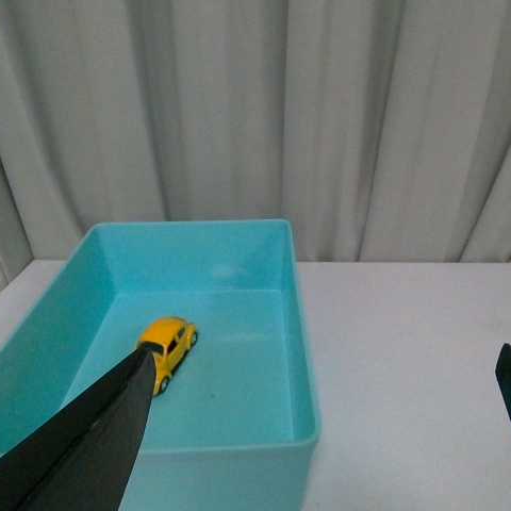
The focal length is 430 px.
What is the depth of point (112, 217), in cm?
54.2
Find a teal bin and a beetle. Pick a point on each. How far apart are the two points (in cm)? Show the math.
Teal bin: at (305, 352), depth ≈ 30.4 cm
Beetle: at (167, 345), depth ≈ 39.7 cm
Gap across the image ≈ 12.4 cm
Depth gap = 39.7 − 30.4 = 9.3 cm
Distance = √(gap across the image² + depth gap²) = √(12.4² + 9.3²) = 15.5 cm
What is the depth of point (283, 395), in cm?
40.7
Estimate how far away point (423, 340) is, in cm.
48.5
